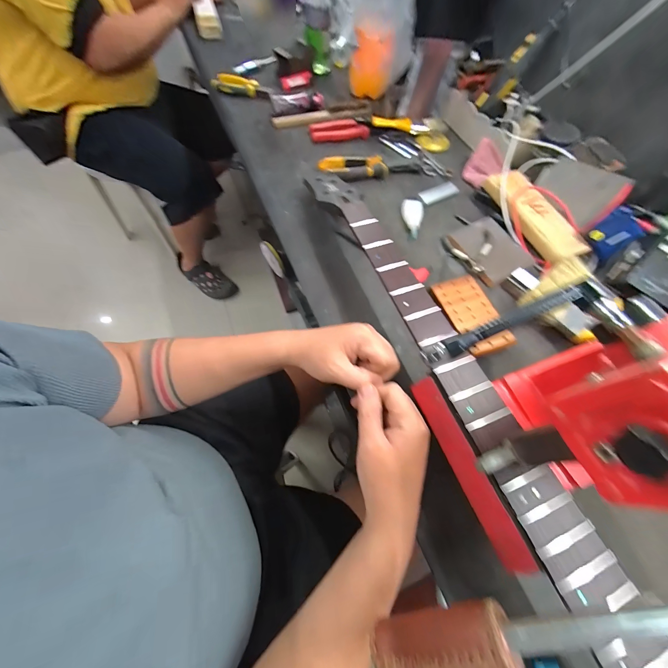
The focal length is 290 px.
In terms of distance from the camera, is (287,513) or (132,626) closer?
(132,626)

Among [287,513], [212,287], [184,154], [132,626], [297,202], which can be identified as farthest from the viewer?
[212,287]

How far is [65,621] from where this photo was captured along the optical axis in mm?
172

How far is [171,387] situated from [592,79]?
80.6cm

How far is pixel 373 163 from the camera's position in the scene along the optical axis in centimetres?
58.2

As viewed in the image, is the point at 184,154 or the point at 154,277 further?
the point at 154,277

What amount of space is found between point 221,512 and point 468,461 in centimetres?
29.7

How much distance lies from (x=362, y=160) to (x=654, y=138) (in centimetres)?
46.6

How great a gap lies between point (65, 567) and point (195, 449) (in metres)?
0.21

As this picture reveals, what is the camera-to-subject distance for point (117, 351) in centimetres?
39.7

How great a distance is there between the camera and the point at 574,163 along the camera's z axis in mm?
506

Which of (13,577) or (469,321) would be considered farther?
(469,321)

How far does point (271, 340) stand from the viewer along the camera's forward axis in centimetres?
37.7

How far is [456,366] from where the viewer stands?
1.035ft

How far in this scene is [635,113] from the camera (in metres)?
0.47

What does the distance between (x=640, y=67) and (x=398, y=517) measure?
712mm

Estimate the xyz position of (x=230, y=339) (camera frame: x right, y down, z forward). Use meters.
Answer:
(-0.141, 0.008, 0.392)

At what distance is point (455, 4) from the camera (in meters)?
0.63

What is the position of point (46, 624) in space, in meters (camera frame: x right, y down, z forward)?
(-0.165, 0.166, 0.165)

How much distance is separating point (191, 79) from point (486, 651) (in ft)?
8.09

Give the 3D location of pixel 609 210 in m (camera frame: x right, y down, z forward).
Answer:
(0.420, -0.189, 0.440)

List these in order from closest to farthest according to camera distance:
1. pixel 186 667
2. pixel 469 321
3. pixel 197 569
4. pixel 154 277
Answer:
pixel 186 667
pixel 197 569
pixel 469 321
pixel 154 277

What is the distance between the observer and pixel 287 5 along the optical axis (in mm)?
1068
